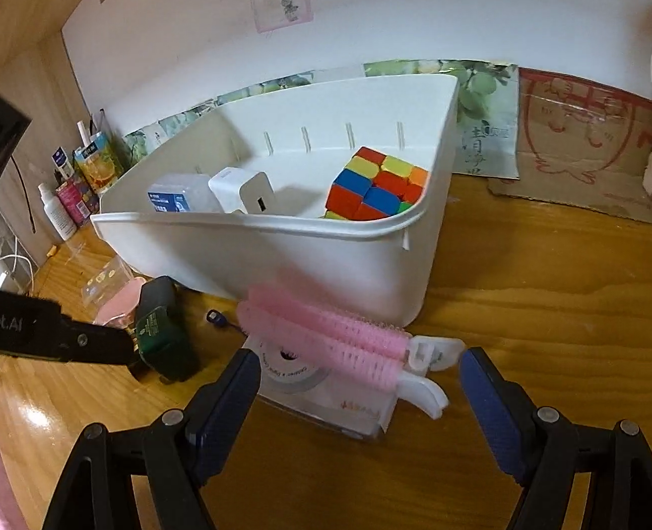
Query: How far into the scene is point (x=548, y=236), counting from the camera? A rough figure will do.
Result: 0.19 m
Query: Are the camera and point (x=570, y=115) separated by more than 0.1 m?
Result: yes
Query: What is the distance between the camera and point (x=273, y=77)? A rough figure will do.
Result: 0.32 m
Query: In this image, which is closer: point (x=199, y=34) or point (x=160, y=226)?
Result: point (x=160, y=226)
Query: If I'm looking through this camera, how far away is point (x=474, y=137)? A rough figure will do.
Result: 0.28 m
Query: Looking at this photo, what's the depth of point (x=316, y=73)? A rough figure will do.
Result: 0.30 m
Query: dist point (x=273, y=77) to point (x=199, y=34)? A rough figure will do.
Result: 0.14 m
